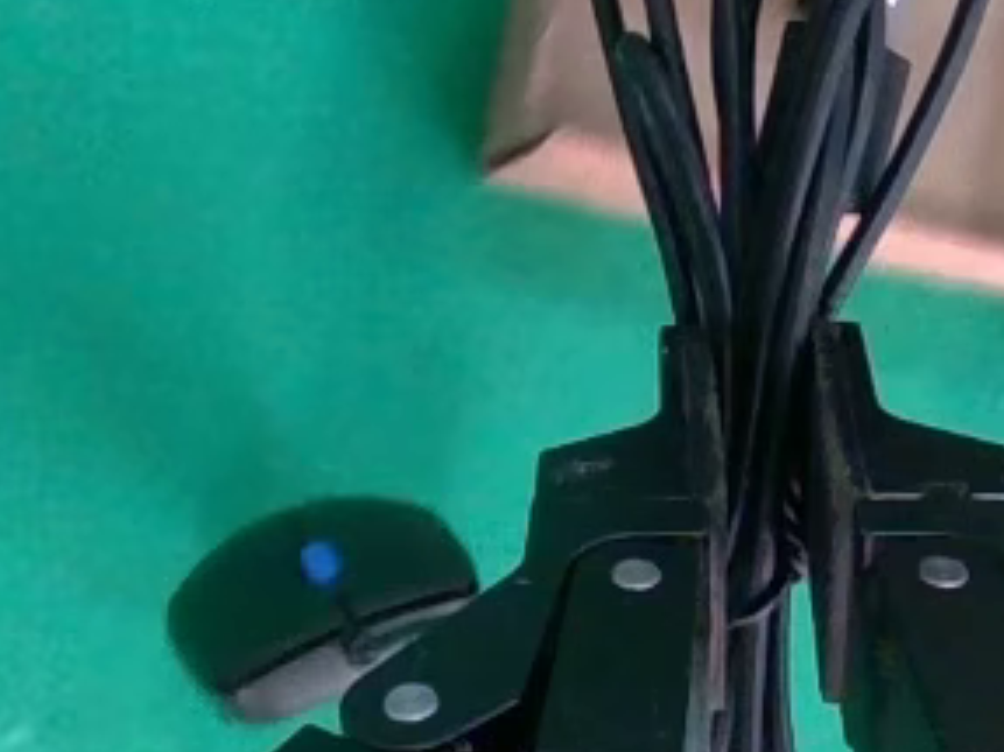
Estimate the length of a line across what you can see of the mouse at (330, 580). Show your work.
Actual span ≈ 6.8 cm
Edges: (195, 680), (424, 512)
Apparent span = √((424 - 195)² + (680 - 512)²) = 284 px
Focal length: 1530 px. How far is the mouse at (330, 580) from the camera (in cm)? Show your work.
Depth = focal length × actual span / apparent span = 1530 × 6.8 / 284 = 36.6 cm
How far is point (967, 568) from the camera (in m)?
0.116
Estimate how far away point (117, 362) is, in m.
0.362
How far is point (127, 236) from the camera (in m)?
0.361
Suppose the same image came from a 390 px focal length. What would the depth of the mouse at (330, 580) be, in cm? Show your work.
Depth = focal length × actual span / apparent span = 390 × 6.8 / 284 = 9.3 cm
